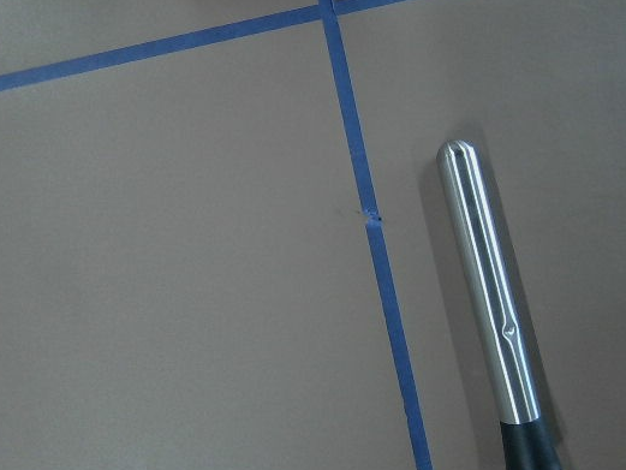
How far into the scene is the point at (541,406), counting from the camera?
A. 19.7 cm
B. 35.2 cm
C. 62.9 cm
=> B.
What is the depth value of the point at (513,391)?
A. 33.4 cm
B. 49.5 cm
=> A.
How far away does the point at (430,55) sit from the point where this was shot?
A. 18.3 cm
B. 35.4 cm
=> B.
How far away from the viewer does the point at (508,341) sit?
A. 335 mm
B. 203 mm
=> A.
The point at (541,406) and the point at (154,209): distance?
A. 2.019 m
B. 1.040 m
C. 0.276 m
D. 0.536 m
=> C.
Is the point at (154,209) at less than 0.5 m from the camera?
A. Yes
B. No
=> A.
